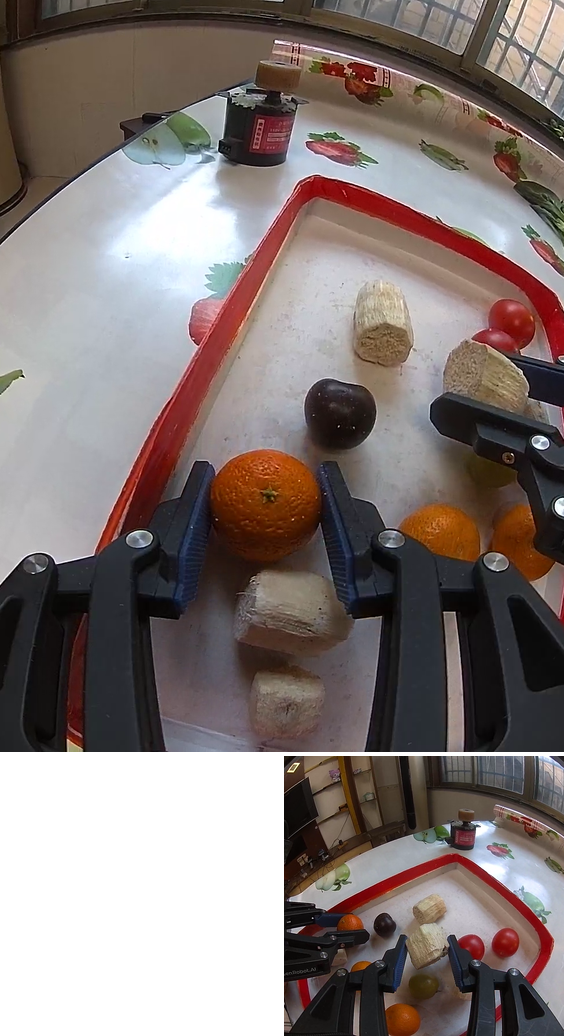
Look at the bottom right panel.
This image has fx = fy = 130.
Depth estimate for the sugarcane chunk @ x=426, y=945, please. (in centimeters) Leave out the unit.
9.7

How wide must the gripper open to fit around the sugarcane chunk @ x=426, y=945? (in centimeters) Leave out the unit.
3.5

